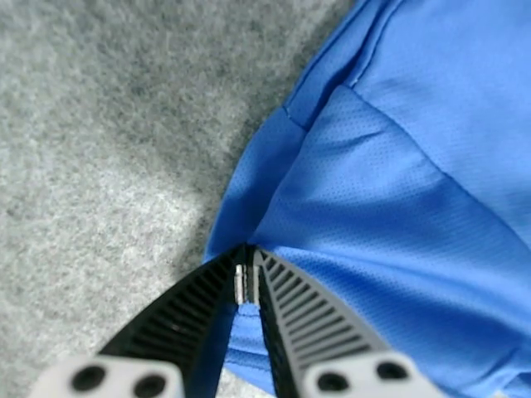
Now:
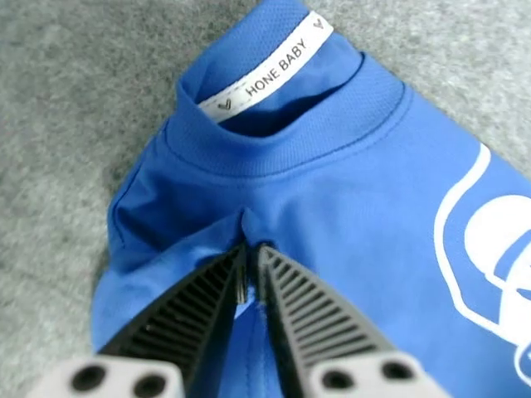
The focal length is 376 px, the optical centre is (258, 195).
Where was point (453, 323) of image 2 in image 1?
out of view
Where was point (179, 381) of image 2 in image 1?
on the gripper
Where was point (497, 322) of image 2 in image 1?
out of view
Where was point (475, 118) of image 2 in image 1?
out of view
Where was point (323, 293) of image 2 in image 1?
on the gripper
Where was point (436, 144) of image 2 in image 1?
out of view
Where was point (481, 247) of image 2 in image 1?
out of view
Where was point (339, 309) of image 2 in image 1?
on the gripper
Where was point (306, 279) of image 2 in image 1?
on the gripper
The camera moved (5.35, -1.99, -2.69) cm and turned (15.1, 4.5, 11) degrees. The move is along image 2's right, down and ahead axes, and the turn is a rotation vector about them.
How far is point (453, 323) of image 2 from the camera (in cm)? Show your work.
In image 1: out of view, so can't triangulate
Depth ~ 16.3 cm
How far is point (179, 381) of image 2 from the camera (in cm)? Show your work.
In image 1: it moves with the camera, so can't triangulate
Depth ~ 7.2 cm
